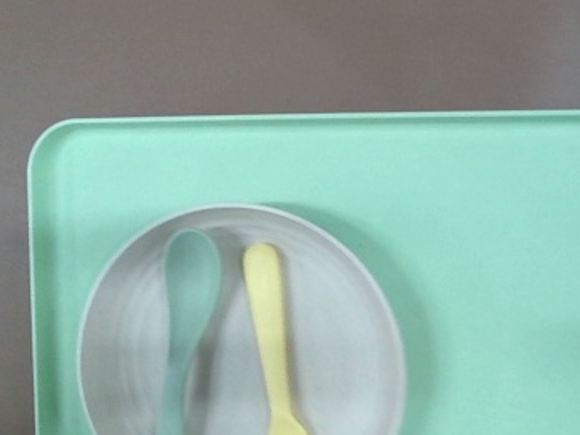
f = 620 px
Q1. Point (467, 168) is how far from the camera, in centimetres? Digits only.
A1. 34.7

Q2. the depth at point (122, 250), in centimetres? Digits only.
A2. 36.7

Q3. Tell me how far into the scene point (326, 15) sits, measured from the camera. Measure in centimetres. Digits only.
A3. 36.8

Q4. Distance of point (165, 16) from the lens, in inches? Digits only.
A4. 15.4

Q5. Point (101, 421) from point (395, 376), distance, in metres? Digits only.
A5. 0.180

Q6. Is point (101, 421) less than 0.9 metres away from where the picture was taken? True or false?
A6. true

